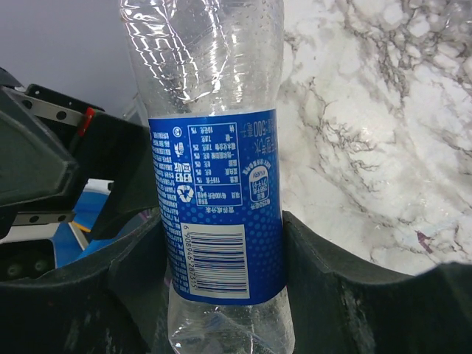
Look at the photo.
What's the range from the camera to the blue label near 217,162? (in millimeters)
Around 102 mm

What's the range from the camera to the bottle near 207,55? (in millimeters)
Around 104 mm

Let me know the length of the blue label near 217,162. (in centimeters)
Around 7.2 cm

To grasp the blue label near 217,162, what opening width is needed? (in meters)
Around 0.048 m

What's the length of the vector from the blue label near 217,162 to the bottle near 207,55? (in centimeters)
Around 3.9 cm

